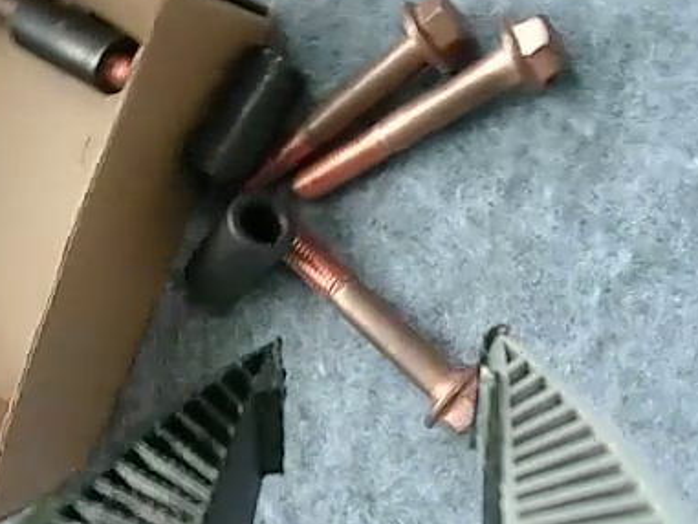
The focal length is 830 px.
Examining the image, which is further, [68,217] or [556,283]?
[68,217]

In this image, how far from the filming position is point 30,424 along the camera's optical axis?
212mm

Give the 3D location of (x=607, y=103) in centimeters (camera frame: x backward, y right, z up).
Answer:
(-19.0, 5.9, 3.6)

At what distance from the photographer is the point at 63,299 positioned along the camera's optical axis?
0.665 feet

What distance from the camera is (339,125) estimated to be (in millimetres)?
208

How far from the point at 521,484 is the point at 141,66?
130 mm

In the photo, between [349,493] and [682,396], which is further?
[349,493]

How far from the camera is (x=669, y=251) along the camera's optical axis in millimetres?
188

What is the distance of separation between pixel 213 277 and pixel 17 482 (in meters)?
0.074

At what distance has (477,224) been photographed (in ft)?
0.668

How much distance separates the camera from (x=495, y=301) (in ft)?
0.668

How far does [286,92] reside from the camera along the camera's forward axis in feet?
0.685

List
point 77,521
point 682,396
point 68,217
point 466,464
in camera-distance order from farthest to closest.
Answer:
1. point 68,217
2. point 466,464
3. point 682,396
4. point 77,521

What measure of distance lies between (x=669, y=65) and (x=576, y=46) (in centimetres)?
2.1

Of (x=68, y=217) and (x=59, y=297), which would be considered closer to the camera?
(x=59, y=297)

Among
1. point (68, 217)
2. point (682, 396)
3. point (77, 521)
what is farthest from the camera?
point (68, 217)

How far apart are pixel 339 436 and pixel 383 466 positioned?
0.55 inches

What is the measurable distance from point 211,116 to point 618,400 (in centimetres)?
12.2

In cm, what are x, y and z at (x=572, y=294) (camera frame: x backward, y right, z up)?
(-19.7, 5.3, -0.8)

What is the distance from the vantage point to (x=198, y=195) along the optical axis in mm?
235

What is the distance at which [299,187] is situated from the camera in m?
0.215

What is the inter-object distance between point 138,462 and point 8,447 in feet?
0.398

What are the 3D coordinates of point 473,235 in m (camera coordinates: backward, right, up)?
(-0.204, 0.031, 0.007)
